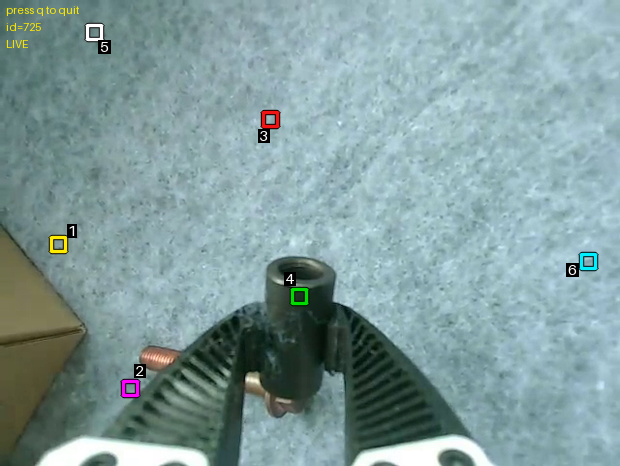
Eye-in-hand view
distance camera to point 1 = 21 cm
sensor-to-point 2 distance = 19 cm
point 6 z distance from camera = 13 cm
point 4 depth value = 11 cm
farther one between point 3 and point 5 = point 5
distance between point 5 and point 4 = 18 cm
